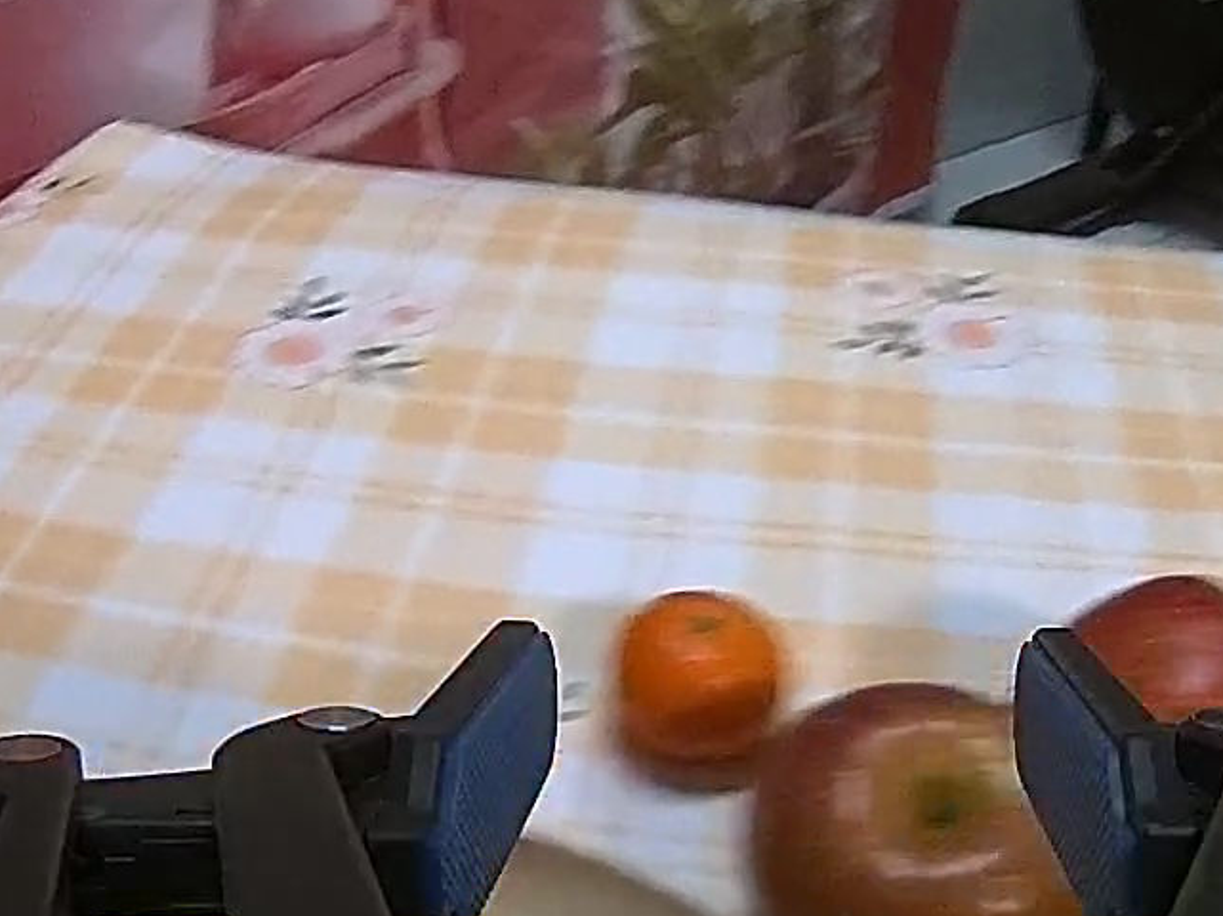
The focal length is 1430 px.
**which way does the orange fruit seen at <695, 666> move in the image to get to the orange-and-white checked cloth seen at <208, 443>, up or down?**
up

**I need to know whether the orange fruit seen at <695, 666> is too wide for fingers that open to 2 cm. Is it? Write 1 for yes and 0 for no.**
1

**Which lateral direction should the orange-and-white checked cloth seen at <208, 443> be displaced in so that it is horizontally centred in the frame, the camera remaining stationary?**
right

**The orange fruit seen at <695, 666> doesn't move. Which way, right or left, does the orange-and-white checked cloth seen at <208, 443> need to travel in the image to reach it?**
right

